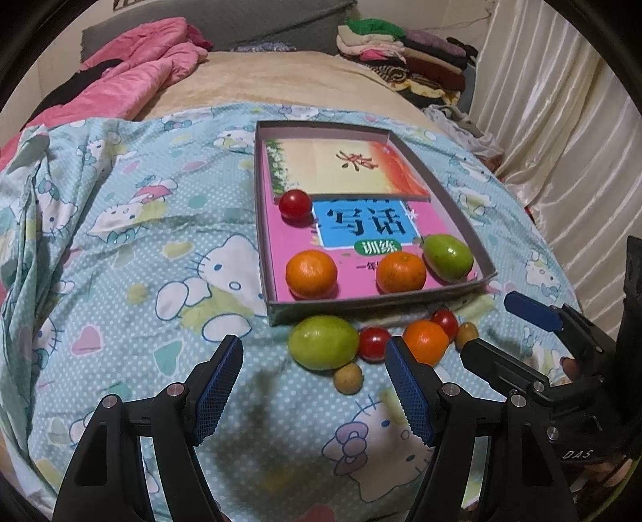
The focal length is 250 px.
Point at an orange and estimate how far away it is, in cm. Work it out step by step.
Pixel: (311, 272)
Edge pixels: (285, 274), (337, 274)
Size in the image = 337 − 285 = 52 px
Real size ≈ 3.8 cm
Depth = focal length × real size ÷ size in the image = 250 × 3.8 ÷ 52 = 18.3 cm
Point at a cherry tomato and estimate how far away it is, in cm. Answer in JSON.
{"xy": [373, 337], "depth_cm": 17.5}
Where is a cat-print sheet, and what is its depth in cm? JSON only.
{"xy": [130, 256], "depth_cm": 18.9}
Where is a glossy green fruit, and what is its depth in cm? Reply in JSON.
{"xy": [449, 256], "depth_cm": 20.1}
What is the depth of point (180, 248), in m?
0.204
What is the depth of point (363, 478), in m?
0.128
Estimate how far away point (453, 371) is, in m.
0.186
